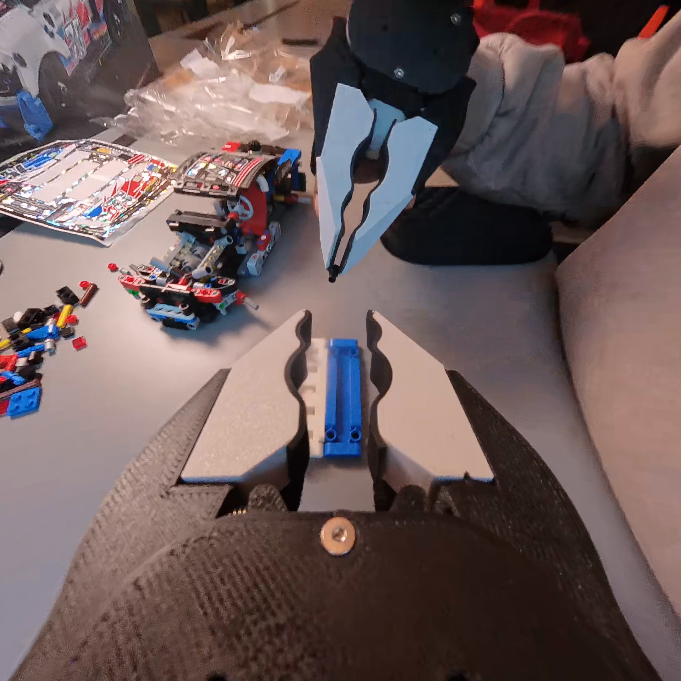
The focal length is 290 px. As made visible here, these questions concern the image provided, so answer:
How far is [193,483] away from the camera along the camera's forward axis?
0.062 metres

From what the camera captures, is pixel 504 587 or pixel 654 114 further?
pixel 654 114

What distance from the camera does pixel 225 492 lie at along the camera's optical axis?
0.198 feet

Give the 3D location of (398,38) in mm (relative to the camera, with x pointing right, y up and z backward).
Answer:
(32, 167, -158)

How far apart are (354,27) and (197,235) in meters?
0.185

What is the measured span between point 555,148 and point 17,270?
0.513 m

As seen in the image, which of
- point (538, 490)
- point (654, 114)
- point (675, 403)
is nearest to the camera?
point (538, 490)

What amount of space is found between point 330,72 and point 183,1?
911mm

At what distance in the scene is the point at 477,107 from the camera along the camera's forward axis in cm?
22.7

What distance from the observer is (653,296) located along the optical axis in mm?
177

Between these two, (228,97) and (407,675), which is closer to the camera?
(407,675)

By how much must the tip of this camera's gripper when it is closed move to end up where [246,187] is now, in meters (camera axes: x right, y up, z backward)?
(-0.080, 0.116, -0.090)

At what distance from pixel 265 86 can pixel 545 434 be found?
601mm

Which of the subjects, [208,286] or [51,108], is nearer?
[208,286]

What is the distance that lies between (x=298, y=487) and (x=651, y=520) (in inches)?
7.55

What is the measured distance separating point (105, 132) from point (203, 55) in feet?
0.676

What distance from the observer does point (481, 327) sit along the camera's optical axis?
9.80 inches

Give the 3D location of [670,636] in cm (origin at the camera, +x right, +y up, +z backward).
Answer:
(16.1, -14.5, -14.0)

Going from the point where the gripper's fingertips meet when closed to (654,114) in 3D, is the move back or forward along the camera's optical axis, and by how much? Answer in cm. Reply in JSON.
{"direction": "forward", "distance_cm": 7.0}

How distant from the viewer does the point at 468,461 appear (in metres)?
0.067

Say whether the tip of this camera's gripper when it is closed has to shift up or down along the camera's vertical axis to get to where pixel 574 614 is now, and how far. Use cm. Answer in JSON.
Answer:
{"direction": "down", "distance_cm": 5.5}

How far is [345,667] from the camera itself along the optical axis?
0.037 meters

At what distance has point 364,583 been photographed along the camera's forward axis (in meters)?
0.045

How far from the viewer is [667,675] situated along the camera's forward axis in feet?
0.433

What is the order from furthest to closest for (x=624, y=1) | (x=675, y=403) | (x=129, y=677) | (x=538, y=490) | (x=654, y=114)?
(x=624, y=1)
(x=654, y=114)
(x=675, y=403)
(x=538, y=490)
(x=129, y=677)

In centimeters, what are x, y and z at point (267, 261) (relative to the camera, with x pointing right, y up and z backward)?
(-7.4, 8.1, -29.2)

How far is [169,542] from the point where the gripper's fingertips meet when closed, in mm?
117
